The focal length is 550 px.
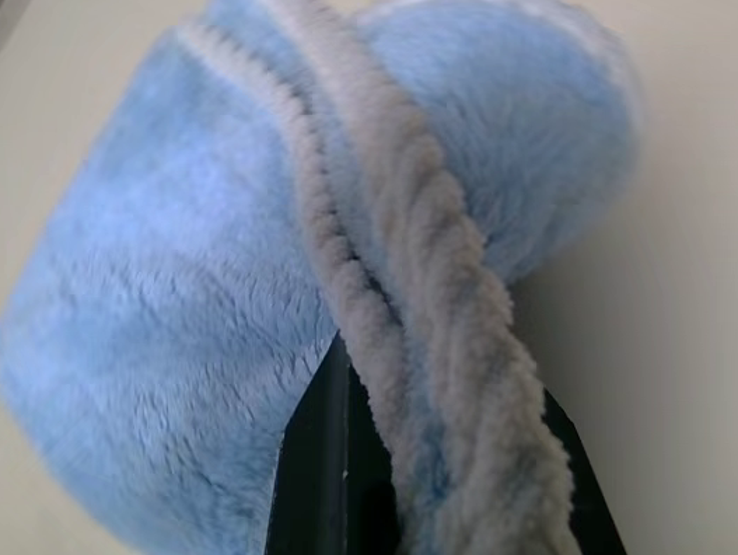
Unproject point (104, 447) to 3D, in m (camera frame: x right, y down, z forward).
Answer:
(-0.049, 0.031, 0.100)

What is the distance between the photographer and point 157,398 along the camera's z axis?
0.100m

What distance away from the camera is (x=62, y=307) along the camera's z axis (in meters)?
0.113

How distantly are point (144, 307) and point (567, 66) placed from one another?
0.085 metres

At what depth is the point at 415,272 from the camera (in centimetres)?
6.3

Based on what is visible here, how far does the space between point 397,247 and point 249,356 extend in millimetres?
42

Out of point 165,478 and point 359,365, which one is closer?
point 359,365

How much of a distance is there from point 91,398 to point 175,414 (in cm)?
2.1

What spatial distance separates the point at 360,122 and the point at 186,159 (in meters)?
0.048

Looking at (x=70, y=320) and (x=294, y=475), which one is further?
(x=70, y=320)

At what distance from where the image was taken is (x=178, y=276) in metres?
0.104

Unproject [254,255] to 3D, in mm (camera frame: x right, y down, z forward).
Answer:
(-20, -4, 98)

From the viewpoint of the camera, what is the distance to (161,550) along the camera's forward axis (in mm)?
98

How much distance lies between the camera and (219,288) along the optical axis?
10.0cm

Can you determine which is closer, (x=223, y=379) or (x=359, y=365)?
(x=359, y=365)

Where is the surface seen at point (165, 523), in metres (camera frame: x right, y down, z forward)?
(-0.035, 0.042, 0.094)

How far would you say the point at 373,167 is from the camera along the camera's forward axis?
7.2 centimetres

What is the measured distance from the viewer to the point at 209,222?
0.104 meters

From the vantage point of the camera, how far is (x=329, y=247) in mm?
73

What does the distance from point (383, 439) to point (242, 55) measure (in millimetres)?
80

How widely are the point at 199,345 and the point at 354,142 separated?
48 millimetres
